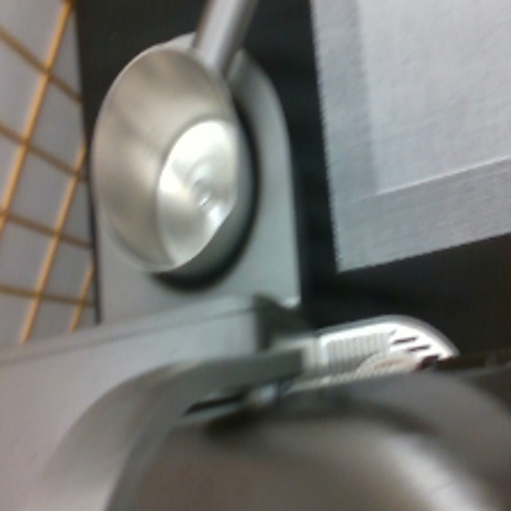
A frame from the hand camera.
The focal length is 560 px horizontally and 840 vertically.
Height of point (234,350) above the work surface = 26.2cm
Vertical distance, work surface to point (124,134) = 15.9cm
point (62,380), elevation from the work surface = 26.4cm
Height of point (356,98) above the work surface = 0.0cm
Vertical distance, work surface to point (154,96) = 15.5cm
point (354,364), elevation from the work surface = 1.9cm
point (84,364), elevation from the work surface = 26.5cm
